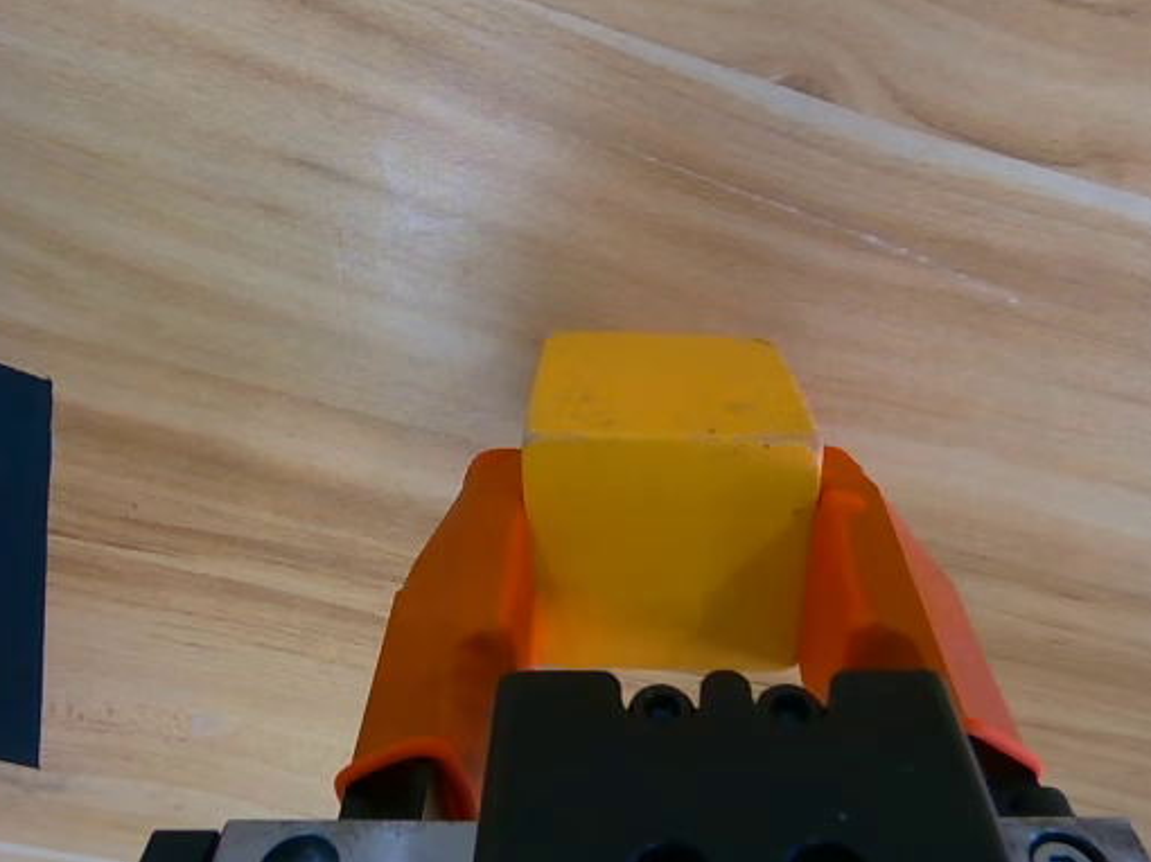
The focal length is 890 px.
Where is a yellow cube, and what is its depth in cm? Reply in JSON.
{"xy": [673, 445], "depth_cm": 11.9}
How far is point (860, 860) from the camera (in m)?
0.067
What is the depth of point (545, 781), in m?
0.073
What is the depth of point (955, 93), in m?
0.145
